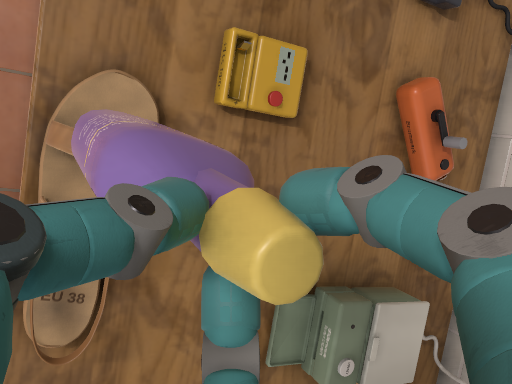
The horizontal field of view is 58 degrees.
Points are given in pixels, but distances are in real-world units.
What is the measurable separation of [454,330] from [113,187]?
0.71 m

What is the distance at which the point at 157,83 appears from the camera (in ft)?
1.46

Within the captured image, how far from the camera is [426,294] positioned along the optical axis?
2.218ft

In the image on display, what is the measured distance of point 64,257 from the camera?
0.334 feet

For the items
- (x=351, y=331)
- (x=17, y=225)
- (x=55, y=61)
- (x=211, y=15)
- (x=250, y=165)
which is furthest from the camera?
(x=351, y=331)

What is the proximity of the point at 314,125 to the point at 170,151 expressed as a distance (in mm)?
359

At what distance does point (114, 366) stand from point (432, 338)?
18.35 inches

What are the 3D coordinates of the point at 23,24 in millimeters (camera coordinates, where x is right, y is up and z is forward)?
(-576, 415, 1140)

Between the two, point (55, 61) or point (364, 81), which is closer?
point (55, 61)

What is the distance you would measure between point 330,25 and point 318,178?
1.399ft

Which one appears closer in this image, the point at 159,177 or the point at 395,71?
the point at 159,177

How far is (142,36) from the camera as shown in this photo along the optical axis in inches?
16.96

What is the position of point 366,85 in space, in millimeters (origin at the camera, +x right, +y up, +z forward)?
(134, 129, 559)

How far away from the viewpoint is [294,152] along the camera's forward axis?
529mm

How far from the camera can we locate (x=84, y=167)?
9.67 inches

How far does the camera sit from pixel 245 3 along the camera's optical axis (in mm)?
471

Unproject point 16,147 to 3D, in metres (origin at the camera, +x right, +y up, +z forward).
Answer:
(-0.615, 0.114, 1.181)

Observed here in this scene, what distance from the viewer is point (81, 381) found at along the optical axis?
1.518ft

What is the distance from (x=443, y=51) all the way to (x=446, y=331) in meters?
0.42

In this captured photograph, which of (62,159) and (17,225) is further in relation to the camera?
(62,159)

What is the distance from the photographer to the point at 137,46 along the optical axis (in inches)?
16.94

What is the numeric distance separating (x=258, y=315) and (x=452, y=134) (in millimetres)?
563

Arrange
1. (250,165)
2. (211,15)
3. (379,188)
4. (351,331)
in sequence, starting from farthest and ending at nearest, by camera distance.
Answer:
(351,331), (250,165), (211,15), (379,188)
